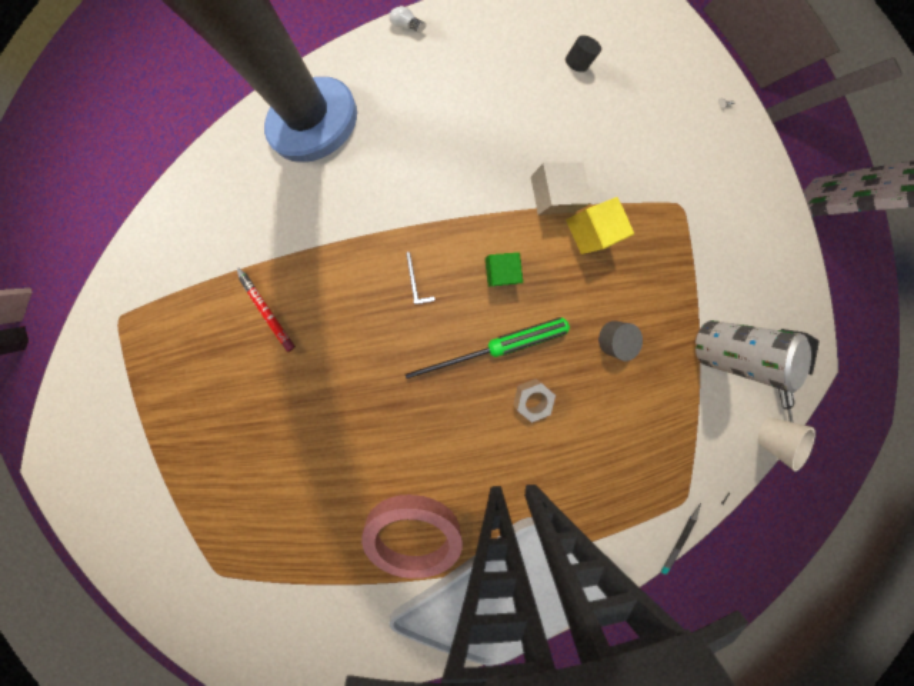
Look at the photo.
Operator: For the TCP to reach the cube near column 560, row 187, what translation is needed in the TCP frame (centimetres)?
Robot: Right: 6.7 cm, up: 16.2 cm and forward: 14.8 cm
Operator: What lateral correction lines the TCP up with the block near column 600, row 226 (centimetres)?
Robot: Right: 9.7 cm
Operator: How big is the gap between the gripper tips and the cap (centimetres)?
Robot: 21.0 cm
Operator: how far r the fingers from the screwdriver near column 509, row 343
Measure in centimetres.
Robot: 17.2 cm
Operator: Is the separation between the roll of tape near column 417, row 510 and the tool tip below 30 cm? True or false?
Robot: True
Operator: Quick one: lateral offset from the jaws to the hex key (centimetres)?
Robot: Left: 5.3 cm
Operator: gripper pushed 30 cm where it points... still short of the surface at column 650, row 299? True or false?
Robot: False
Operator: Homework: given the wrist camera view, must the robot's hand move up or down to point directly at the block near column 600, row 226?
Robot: Up
